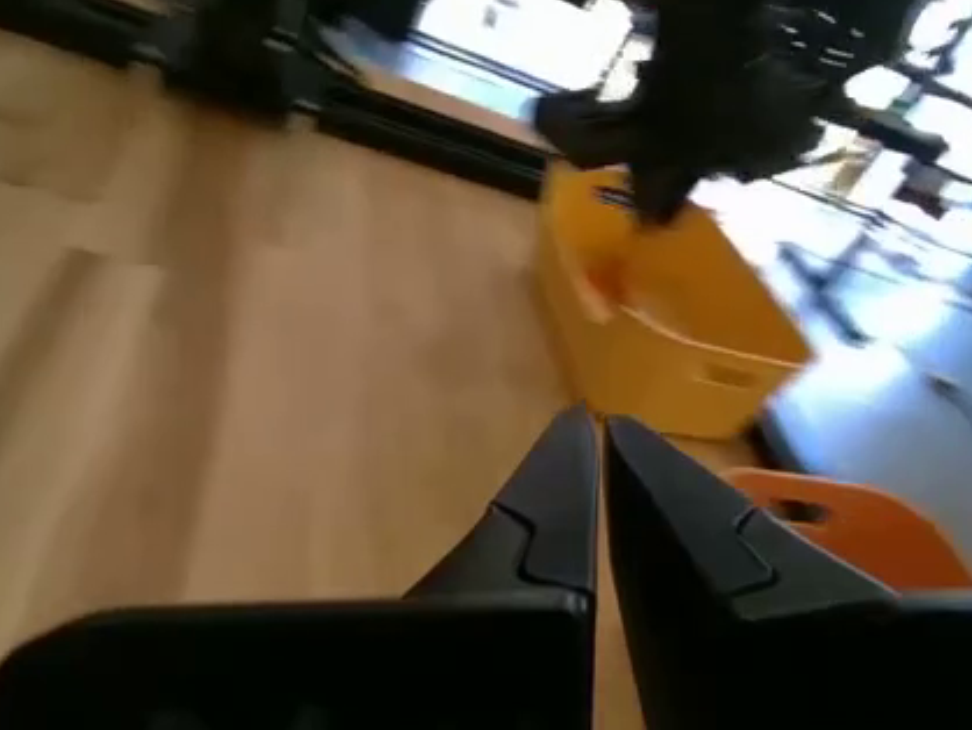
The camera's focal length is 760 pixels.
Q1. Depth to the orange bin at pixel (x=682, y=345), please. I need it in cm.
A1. 41.1

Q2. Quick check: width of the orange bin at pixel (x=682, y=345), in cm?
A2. 22.1

